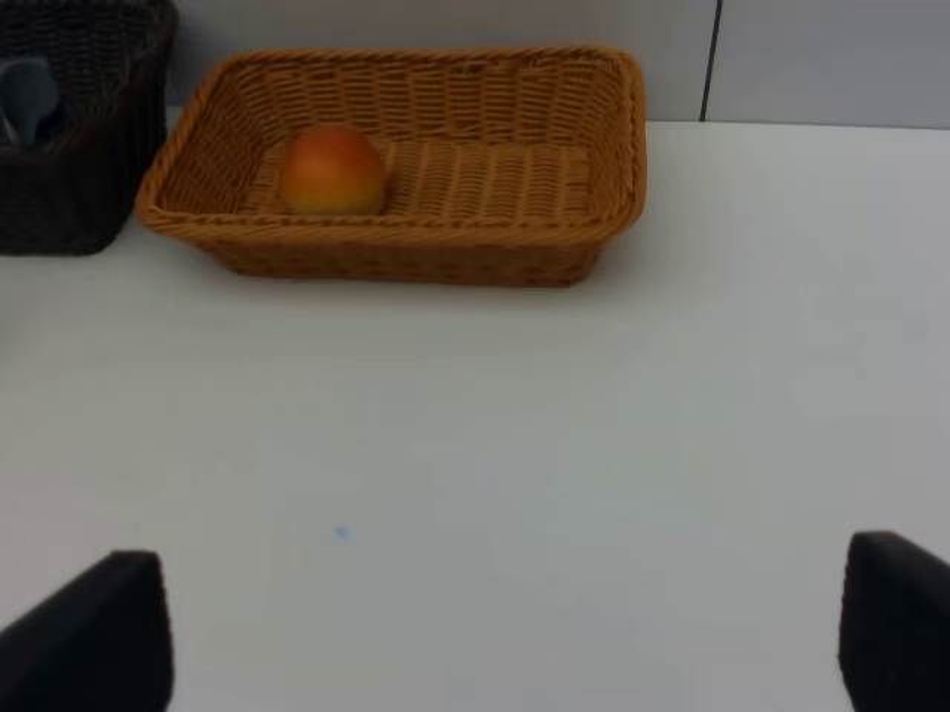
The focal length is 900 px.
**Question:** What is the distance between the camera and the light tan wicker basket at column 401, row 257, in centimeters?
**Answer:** 54.2

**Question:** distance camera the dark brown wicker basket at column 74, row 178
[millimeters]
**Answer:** 549

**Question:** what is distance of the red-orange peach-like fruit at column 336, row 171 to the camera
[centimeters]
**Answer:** 56.3

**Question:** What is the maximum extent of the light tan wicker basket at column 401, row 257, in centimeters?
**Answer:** 30.1

